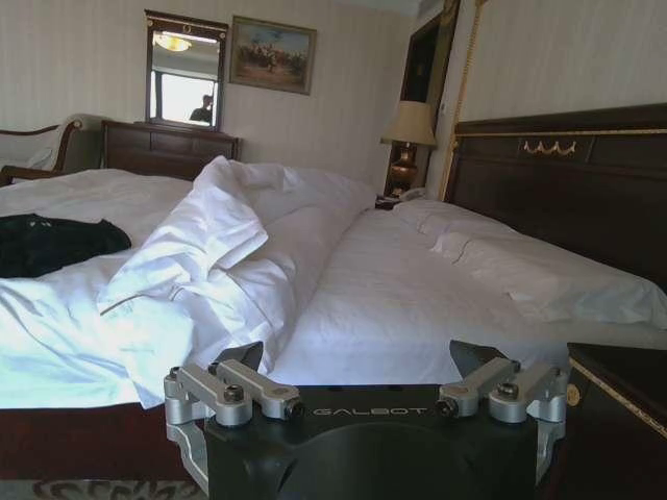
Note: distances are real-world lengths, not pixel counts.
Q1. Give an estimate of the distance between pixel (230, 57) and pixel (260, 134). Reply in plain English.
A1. The estimated distance from pixel (260, 134) to pixel (230, 57) is 0.75 m.

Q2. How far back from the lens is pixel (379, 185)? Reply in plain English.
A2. The camera sees pixel (379, 185) at a depth of 4.39 m.

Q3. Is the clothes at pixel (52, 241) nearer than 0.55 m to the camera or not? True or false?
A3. False

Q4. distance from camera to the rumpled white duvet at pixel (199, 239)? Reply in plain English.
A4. Looking through the camera, the rumpled white duvet at pixel (199, 239) is about 0.73 m away.

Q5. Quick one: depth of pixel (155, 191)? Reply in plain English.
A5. Seen from the camera, pixel (155, 191) lies at a depth of 1.76 m.

